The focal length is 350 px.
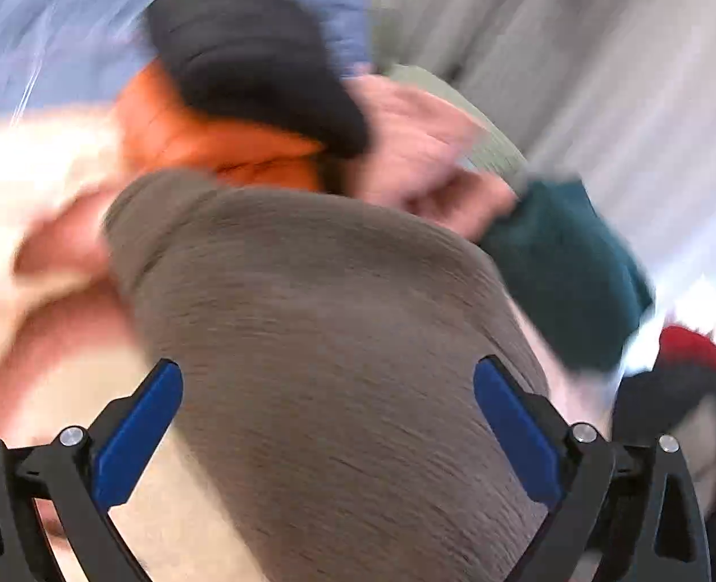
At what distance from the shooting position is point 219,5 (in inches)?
10.54

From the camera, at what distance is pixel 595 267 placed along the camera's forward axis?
35.6cm

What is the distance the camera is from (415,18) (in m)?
0.99

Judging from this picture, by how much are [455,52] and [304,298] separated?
120.6 cm

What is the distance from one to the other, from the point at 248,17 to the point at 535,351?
0.52 metres

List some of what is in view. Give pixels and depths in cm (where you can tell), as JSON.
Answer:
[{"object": "blue sheet", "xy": [21, 20]}, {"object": "grey-brown fleece garment", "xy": [335, 345], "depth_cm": 16.9}]

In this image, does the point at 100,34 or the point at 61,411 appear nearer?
the point at 61,411

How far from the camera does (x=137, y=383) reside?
206 mm

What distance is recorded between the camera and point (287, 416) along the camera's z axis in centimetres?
15.7

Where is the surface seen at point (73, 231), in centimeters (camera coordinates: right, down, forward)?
(-26.4, -4.9, 24.3)

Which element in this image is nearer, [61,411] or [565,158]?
[61,411]

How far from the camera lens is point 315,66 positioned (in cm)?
30.1

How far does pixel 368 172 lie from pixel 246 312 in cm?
26.5

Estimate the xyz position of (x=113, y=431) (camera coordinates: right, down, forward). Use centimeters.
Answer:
(-5.6, 3.5, 6.3)

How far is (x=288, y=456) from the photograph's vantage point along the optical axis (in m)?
0.15

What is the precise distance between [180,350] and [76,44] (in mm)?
792

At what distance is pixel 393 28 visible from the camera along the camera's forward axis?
1.00 metres

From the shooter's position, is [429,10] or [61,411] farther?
[429,10]
